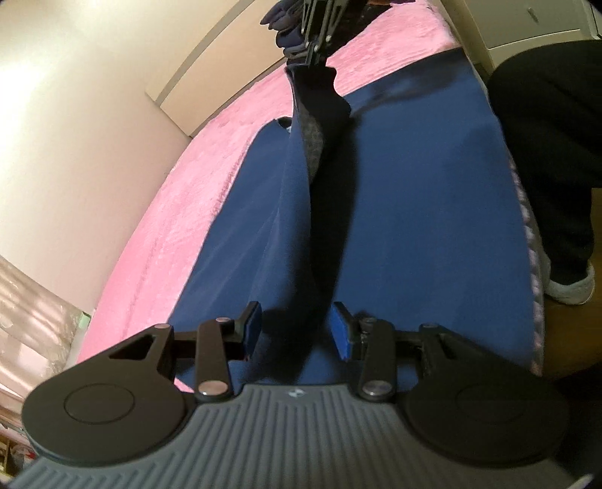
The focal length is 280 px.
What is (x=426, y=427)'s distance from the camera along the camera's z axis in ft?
0.144

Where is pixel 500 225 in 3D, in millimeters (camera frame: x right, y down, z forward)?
(123, -10, 135)

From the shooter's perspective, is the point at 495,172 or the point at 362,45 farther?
the point at 362,45

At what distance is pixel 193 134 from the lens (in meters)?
1.632

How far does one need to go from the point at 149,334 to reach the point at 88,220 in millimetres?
1503

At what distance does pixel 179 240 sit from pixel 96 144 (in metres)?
1.205

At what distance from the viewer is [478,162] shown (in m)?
0.166

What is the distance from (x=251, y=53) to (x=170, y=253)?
1.040m

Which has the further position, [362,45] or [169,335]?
[362,45]

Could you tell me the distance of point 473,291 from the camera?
130mm

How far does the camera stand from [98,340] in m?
0.714

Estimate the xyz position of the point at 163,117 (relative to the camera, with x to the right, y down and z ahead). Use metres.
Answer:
(-0.832, -0.790, 1.528)

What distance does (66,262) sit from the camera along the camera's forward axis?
106.8 centimetres

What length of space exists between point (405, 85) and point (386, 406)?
336mm

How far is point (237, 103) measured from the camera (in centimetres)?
112.3

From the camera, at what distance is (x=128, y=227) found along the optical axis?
1.339m

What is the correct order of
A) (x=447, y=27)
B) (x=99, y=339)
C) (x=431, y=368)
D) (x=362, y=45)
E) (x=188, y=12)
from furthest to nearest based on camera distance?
(x=188, y=12) > (x=99, y=339) > (x=362, y=45) > (x=447, y=27) > (x=431, y=368)

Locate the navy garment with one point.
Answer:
[414, 233]
